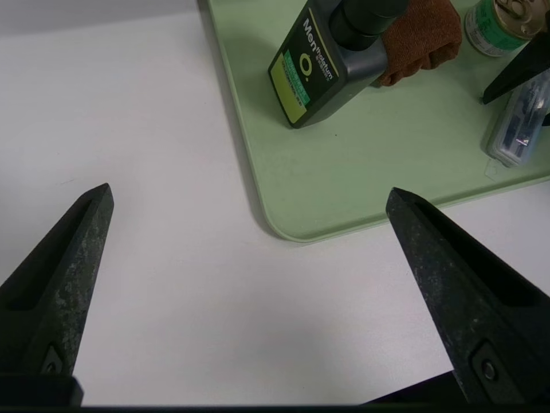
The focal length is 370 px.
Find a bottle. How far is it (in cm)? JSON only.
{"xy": [331, 61], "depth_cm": 23.7}
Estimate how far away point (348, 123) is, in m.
0.340
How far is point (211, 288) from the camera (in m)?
0.300
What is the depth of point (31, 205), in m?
0.287
